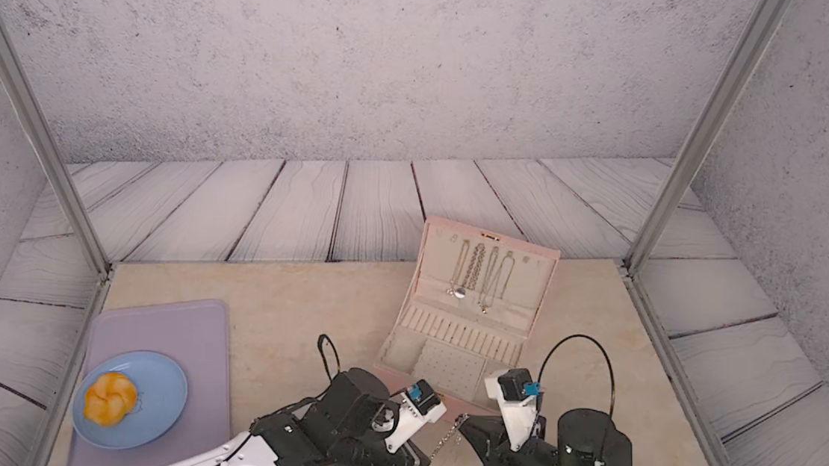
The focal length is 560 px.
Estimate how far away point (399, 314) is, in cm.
102.2
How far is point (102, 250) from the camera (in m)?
1.238
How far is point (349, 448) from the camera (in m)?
0.663
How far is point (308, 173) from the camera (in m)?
1.098
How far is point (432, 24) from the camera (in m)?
0.892
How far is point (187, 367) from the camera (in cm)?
104.6
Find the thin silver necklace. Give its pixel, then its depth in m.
(510, 261), 0.961 m
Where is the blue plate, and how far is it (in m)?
(161, 382), 1.026 m
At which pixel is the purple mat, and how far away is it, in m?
(202, 349), 1.077 m
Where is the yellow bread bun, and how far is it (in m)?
(109, 400), 0.978 m
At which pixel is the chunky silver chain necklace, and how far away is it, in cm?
(472, 275), 100.9 cm
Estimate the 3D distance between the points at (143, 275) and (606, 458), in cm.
99.6
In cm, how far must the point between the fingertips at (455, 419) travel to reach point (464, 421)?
2.0
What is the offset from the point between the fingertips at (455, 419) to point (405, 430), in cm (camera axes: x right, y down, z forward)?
-7.4, 0.2, -5.7
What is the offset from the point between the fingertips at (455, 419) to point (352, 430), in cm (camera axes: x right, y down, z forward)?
-14.2, -1.2, -12.1
